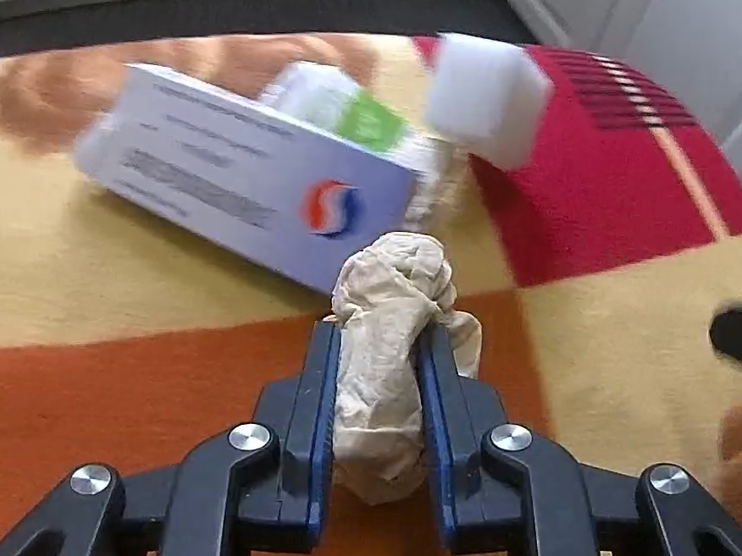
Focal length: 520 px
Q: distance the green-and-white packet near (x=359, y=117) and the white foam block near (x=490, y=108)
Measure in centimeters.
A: 5.0 centimeters
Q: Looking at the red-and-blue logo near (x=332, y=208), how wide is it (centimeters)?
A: 1.7 centimeters
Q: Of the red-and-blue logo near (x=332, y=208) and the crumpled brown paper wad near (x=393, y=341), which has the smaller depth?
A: the crumpled brown paper wad
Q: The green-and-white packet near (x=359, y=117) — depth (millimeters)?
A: 190 millimeters
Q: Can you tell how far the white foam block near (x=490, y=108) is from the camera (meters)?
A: 0.166 meters
